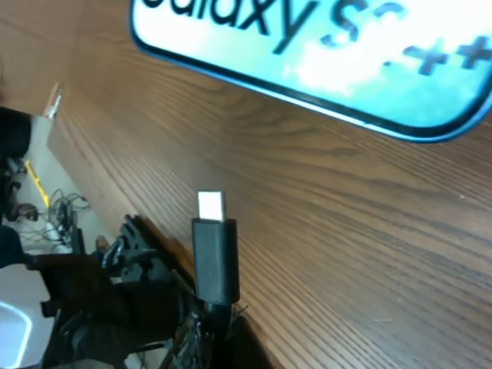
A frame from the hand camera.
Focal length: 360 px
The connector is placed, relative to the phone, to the left in this shot.
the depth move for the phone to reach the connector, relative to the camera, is farther
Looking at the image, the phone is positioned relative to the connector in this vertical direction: up.
